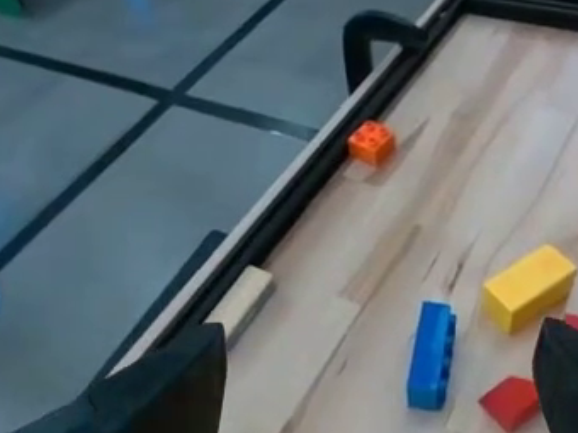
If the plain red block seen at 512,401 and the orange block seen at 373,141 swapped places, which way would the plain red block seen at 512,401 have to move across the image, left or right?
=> Left.
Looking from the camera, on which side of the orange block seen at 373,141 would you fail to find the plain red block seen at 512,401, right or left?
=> Left.
